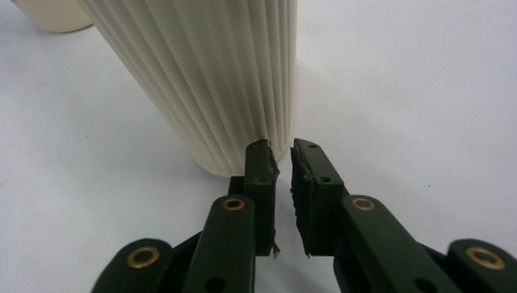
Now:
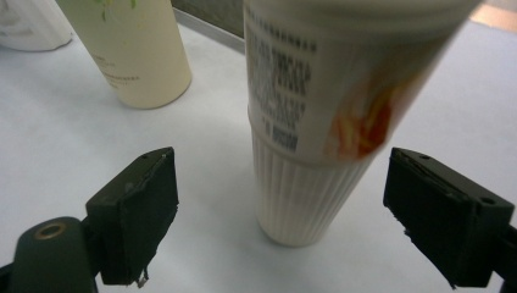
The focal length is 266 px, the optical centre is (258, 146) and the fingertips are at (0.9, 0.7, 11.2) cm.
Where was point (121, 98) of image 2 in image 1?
[34, 21]
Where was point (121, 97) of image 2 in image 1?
[34, 20]
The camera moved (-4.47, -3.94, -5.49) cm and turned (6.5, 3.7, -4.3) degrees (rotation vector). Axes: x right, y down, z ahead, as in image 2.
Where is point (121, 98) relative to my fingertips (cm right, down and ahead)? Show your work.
Same point in image 1: (34, 21)
Lens distortion: small
Corrected for the turn = (34, 21) rotated by (-6.5, -3.7, 4.3) degrees = (25, 33)
Shift in x = 25 − 121 = -96 px
Pixels from centre = 25 − 258 = -233 px
Depth = (focal length × move right − pixels from centre × move ahead) ÷ shift = (266 × (-4.47) − (-233) × (-5.49)) ÷ (-96) = (-1189.02 − 1279.17) ÷ (-96) = -2468.19 ÷ (-96) = 25.7 cm
Right of the camera = (x − centre x) × depth ÷ focal length = (121 − 258) × 25.7 ÷ 266 = -13.2 cm
Down from the camera = (y − centre y) × depth ÷ focal length = (98 − 146) × 25.7 ÷ 266 = -4.6 cm
From the fingertips = (right, down, depth) − fingertips = (-13.2, -4.6, 25.7) − (0.9, 0.7, 11.2) = (-14.1, -5.3, 14.5) cm
Would the fingertips close on that exact spot? no
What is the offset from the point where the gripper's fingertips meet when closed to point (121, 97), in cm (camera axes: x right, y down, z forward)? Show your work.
Same point in image 1: (34, 20)
Lens distortion: small
Corrected for the turn = (34, 20) rotated by (-6.5, -3.7, 4.3) degrees = (25, 33)
Shift in x = 25 − 121 = -96 px
Pixels from centre = 25 − 258 = -233 px
Depth = (focal length × move right − pixels from centre × move ahead) ÷ shift = (266 × (-4.47) − (-233) × (-5.49)) ÷ (-96) = (-1189.02 − 1279.17) ÷ (-96) = -2468.19 ÷ (-96) = 25.7 cm
Right of the camera = (x − centre x) × depth ÷ focal length = (121 − 258) × 25.7 ÷ 266 = -13.2 cm
Down from the camera = (y − centre y) × depth ÷ focal length = (97 − 146) × 25.7 ÷ 266 = -4.7 cm
From the fingertips = (right, down, depth) − fingertips = (-13.2, -4.7, 25.7) − (0.9, 0.7, 11.2) = (-14.1, -5.4, 14.5) cm
Would the fingertips close on that exact spot? no
